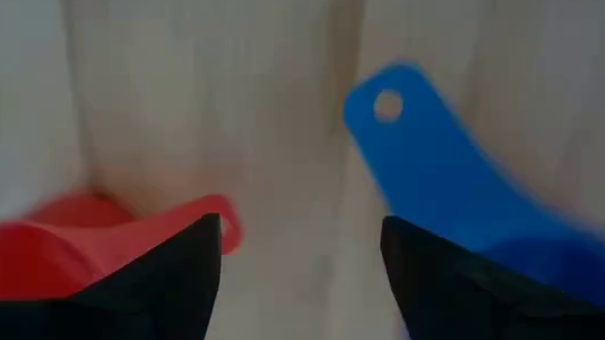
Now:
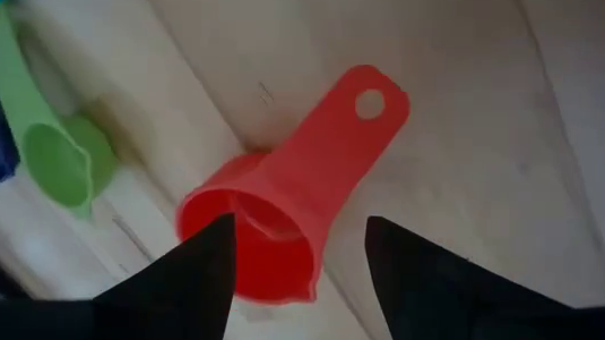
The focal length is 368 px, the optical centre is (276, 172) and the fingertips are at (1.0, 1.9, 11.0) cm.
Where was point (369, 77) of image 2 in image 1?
[220, 201]
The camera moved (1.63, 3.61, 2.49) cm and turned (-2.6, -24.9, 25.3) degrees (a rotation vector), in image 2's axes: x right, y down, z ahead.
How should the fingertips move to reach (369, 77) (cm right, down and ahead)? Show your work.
Same point in image 1: (220, 201)
Lens distortion: small
Without the rotation = (220, 201) rotated by (2.6, 24.9, -25.3) degrees = (393, 171)
Disparity in y = 171 − 77 = 94 px
Pixels from centre = 171 − 172 = -1 px
Depth = (focal length × move down − pixels from centre × move ahead) ÷ disparity = (368 × 3.61 − (-1) × 2.49) ÷ 94 = (1328.48 − (-2.49)) ÷ 94 = 1330.97 ÷ 94 = 14.2 cm
Right of the camera = (x − centre x) × depth ÷ focal length = (369 − 276) × 14.2 ÷ 368 = 3.6 cm
Down from the camera = (y − centre y) × depth ÷ focal length = (77 − 172) × 14.2 ÷ 368 = -3.7 cm
From the fingertips = (right, down, depth) − fingertips = (3.6, -3.7, 14.2) − (1.0, 1.9, 11.0) = (2.6, -5.6, 3.2) cm
Between the fingers? no
